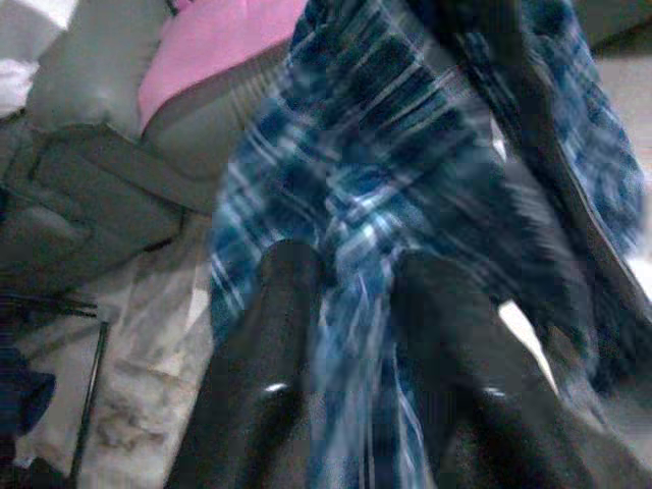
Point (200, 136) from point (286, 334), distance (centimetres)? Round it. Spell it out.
eighty-five centimetres
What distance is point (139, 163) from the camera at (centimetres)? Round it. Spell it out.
ninety-two centimetres
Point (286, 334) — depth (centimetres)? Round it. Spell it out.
six centimetres
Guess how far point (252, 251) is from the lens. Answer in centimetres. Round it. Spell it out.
twelve centimetres
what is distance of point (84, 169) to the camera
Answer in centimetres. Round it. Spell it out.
ninety-three centimetres
